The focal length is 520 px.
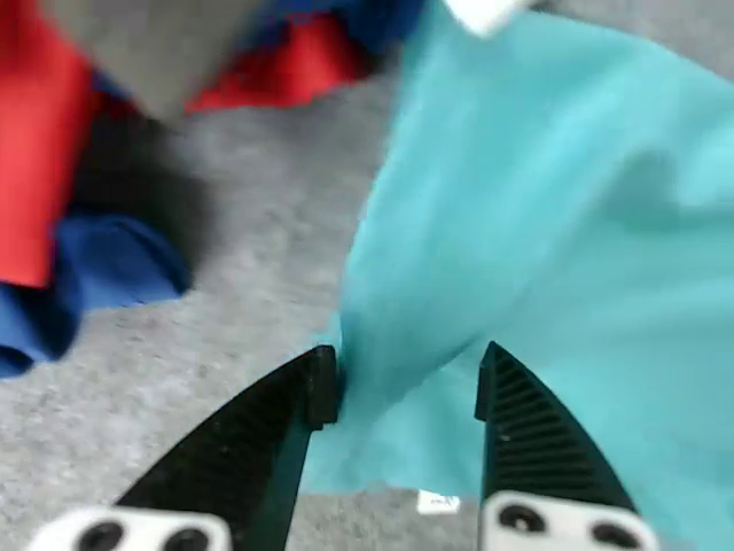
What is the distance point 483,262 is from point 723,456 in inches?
4.38

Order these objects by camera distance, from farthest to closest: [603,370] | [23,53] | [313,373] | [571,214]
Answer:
[603,370] → [571,214] → [313,373] → [23,53]

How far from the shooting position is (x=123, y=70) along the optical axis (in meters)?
0.065

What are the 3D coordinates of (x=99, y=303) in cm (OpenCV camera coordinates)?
(-7.1, 0.9, 14.7)

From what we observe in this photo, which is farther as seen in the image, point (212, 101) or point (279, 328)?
point (279, 328)

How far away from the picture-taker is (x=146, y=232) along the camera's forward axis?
5.19 inches

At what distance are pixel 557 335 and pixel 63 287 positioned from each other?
133mm

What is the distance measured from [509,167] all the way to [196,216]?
0.283ft

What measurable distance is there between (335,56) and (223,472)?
0.282ft

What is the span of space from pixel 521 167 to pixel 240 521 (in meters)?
0.109

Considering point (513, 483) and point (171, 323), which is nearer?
point (513, 483)

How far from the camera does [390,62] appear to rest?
13.0 cm

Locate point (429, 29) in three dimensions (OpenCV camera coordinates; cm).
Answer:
(1.7, -5.6, 12.1)

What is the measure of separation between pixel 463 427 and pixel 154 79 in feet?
0.456

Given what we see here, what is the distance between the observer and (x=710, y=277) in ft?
0.489

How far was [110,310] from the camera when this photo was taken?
156 millimetres

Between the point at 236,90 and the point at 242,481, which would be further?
the point at 236,90

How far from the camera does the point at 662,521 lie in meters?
0.184

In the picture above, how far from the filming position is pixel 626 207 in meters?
0.143

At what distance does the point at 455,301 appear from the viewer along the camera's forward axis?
0.499 ft

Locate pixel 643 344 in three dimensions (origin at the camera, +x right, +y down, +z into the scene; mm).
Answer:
(87, 23, 159)

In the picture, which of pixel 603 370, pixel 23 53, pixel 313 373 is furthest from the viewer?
pixel 603 370

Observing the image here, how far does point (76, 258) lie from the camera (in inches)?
4.65
